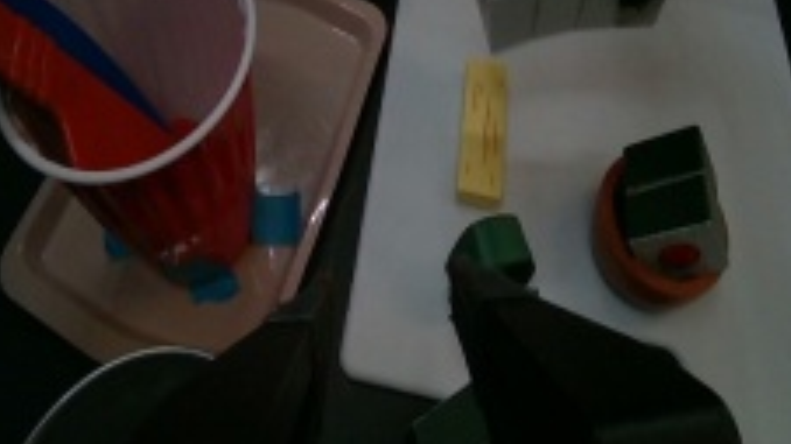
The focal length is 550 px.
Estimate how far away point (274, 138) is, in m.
0.24
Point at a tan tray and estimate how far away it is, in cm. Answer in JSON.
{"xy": [316, 54], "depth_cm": 26.1}
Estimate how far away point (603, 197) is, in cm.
21.3
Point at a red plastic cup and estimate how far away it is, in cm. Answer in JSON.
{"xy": [169, 1], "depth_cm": 19.3}
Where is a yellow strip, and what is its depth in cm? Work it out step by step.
Location: (481, 141)
Opposite edges: (463, 131), (505, 131)
Size in pixels = 505 - 463 = 42 px
Actual size ≈ 1.9 cm
Distance = focal length · actual size / size in pixels = 550 · 1.9 / 42 = 24.9 cm
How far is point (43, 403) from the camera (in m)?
0.20
